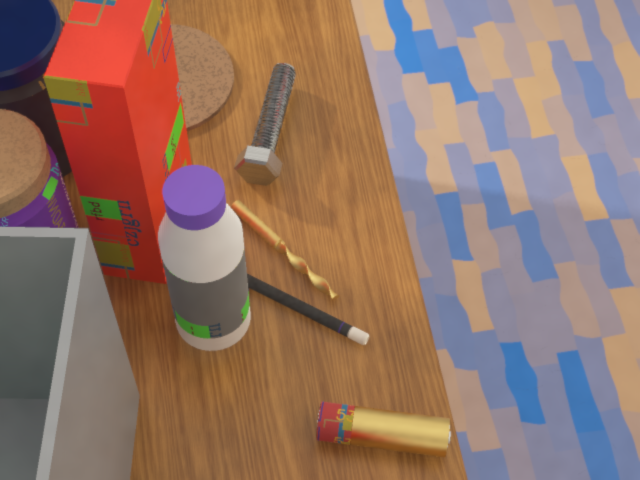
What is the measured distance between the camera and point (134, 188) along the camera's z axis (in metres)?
0.576

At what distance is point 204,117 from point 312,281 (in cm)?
14.3

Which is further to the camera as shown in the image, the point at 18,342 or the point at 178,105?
the point at 178,105

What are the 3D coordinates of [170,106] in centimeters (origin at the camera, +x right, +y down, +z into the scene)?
(-8.1, -7.3, 60.3)

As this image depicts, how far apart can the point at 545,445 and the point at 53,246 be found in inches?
35.53

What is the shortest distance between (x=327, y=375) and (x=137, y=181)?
15.5cm

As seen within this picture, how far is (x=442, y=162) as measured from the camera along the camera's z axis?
148.4cm

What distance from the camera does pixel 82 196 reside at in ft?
1.938

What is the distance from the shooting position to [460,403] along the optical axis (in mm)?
1295

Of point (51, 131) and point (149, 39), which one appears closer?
point (149, 39)

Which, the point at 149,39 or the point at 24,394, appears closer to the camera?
the point at 149,39

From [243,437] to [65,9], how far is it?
34.7 cm

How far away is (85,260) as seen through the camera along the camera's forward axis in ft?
1.546

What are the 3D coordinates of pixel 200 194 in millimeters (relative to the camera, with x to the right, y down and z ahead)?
(-58, -22, 536)

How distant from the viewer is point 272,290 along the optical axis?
0.647 m

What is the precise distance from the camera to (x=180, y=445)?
23.73 inches

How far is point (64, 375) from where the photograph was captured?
0.438 m
